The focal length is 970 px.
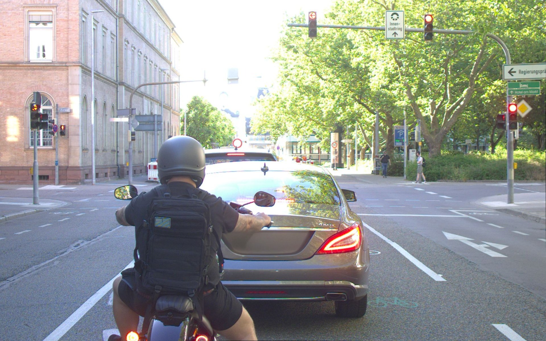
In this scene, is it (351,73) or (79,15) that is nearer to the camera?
(79,15)

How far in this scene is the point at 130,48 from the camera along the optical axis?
6069 cm

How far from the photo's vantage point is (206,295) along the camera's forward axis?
487 centimetres

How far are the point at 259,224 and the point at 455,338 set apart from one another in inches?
130

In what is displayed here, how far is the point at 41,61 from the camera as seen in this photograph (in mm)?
48327

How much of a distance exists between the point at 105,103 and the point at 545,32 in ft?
78.1

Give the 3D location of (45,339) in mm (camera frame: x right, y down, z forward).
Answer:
(-1896, 1438, 8186)

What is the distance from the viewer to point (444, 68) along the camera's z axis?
51.4 metres

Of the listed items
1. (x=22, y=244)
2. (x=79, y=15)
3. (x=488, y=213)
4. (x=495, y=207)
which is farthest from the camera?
(x=79, y=15)

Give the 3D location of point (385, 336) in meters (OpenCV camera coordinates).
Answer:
(0.97, 1.42, 8.25)

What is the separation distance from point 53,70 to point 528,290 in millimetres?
40138

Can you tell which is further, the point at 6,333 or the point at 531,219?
the point at 531,219

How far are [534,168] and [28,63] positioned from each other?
2676cm

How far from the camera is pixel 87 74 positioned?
48.3 metres

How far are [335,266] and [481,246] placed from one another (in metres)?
9.07

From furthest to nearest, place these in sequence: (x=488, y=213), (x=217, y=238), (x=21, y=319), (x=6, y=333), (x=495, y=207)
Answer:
(x=495, y=207)
(x=488, y=213)
(x=21, y=319)
(x=6, y=333)
(x=217, y=238)

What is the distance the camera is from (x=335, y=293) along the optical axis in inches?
313

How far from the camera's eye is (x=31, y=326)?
8794mm

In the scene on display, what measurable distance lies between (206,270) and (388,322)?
14.4ft

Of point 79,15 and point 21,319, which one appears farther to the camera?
point 79,15

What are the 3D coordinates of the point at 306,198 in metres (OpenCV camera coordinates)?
(0.32, 0.28, 8.72)

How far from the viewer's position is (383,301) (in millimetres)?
10179

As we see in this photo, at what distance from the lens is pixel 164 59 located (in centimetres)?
7885
